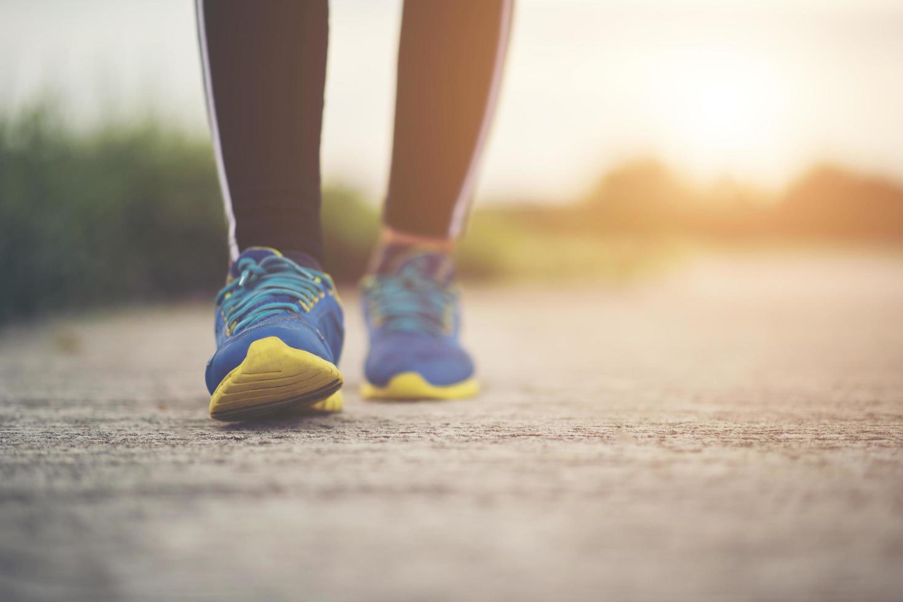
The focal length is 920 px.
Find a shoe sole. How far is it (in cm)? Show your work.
Location: (276, 384)
Endpoints: (213, 392), (340, 375)
Apparent size = sqrt((340 - 213)^2 + (392 - 375)^2) = 128 px
True size: about 9.1 cm
Depth = focal length * true size / apparent size = 920 * 9.1 / 128 = 65.4 cm
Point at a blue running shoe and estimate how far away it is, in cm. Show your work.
Location: (275, 340)
Endpoints: (267, 413), (284, 257)
Apparent size = sqrt((284 - 267)^2 + (413 - 257)^2) = 157 px
True size: about 11.6 cm
Depth = focal length * true size / apparent size = 920 * 11.6 / 157 = 68.0 cm
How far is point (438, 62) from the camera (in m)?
0.87
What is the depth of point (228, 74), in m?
0.74
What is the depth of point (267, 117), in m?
0.75
